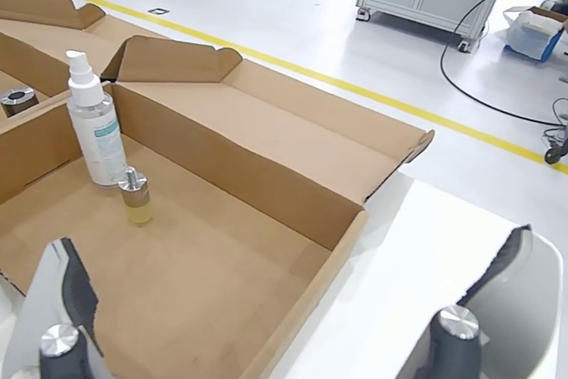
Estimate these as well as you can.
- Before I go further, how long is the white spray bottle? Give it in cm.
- 13.7 cm
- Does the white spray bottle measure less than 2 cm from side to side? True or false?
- false
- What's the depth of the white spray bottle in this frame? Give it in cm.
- 32.2 cm
